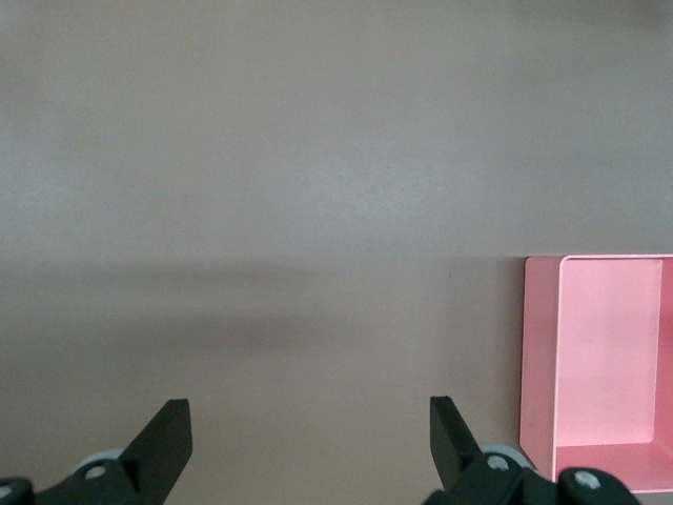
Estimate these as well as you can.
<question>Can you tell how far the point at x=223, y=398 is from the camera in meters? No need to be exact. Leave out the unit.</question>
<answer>0.59</answer>
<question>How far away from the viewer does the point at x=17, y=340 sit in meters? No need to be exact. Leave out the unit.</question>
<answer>0.56</answer>
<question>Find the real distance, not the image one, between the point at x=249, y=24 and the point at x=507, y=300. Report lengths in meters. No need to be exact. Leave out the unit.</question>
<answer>0.54</answer>
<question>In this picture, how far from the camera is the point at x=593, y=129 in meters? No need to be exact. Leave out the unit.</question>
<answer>0.60</answer>
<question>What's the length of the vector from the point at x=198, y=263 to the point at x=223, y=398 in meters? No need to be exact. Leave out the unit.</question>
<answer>0.20</answer>
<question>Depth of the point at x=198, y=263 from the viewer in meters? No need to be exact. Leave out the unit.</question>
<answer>0.57</answer>
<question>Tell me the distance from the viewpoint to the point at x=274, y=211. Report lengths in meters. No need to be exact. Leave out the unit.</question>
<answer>0.58</answer>
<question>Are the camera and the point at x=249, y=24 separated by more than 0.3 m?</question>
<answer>Yes.</answer>
